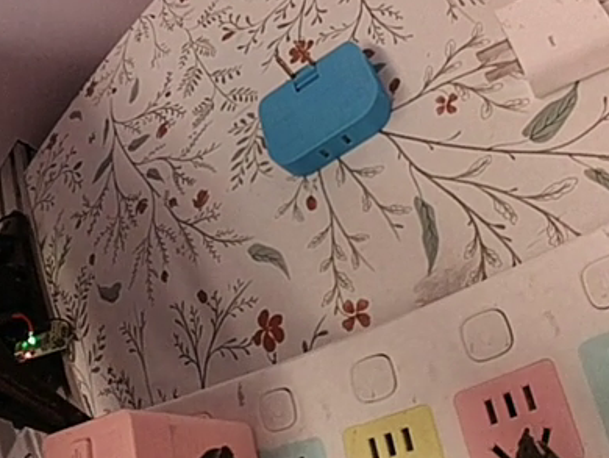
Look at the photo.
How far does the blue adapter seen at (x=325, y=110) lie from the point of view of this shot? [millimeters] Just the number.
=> 253
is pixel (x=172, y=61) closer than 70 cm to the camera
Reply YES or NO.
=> YES
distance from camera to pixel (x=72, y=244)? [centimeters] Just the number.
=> 37.6
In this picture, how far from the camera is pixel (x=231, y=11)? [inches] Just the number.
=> 14.4
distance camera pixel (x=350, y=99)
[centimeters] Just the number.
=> 24.6
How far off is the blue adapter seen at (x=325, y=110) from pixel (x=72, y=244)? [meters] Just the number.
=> 0.233
